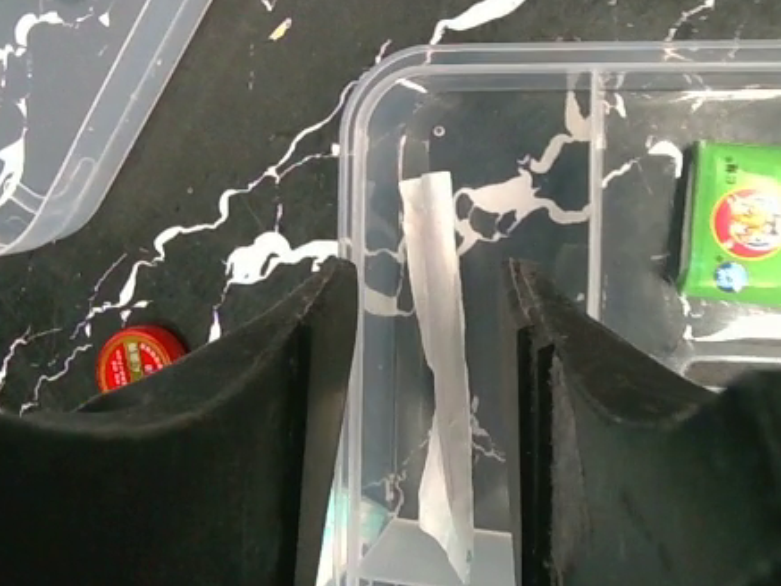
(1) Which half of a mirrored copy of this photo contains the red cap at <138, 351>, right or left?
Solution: Right.
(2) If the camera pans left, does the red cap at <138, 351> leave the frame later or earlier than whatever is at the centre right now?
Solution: Later.
